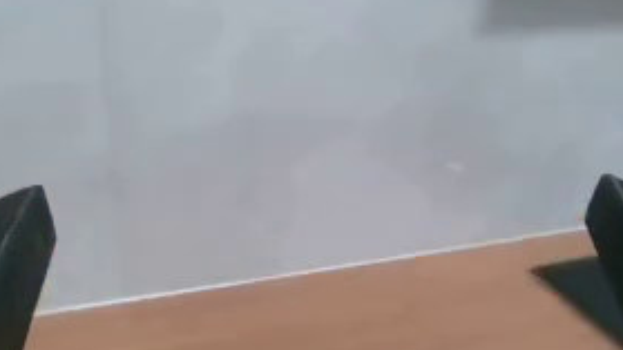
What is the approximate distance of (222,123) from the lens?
2.622ft

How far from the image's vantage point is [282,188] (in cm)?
86.7

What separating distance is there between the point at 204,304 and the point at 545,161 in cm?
51.1

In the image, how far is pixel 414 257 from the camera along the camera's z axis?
39.26 inches

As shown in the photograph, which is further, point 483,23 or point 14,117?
point 483,23

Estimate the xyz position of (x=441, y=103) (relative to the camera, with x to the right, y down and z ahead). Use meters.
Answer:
(0.155, -0.085, 0.908)

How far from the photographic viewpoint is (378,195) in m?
0.930

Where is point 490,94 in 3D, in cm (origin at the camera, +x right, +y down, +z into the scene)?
(21.9, -9.8, 93.1)

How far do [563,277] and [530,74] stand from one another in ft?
0.883

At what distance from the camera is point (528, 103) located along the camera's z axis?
37.91 inches

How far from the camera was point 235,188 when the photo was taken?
842 mm

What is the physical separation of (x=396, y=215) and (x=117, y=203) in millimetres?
363

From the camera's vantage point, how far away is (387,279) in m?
0.930

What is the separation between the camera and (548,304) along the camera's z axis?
2.989 ft

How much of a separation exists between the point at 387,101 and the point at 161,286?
0.345 m

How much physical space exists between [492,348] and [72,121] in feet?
1.692

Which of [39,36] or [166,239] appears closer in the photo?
[39,36]

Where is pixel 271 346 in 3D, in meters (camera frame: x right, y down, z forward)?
(-0.044, 0.185, 0.774)

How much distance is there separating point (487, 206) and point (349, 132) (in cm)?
26.3

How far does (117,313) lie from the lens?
80.2 cm
